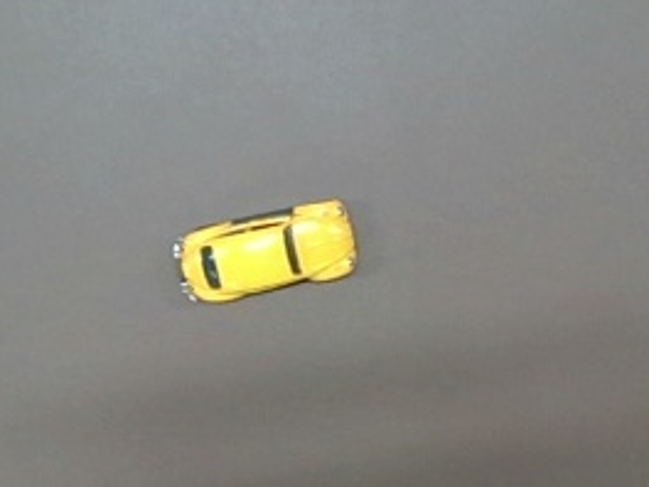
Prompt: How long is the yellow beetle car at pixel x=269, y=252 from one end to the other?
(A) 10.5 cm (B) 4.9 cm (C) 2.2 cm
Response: (A)

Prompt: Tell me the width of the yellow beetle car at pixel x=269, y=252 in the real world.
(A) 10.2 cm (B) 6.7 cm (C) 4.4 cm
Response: (C)

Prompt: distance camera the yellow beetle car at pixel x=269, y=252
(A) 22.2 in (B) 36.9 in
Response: (A)

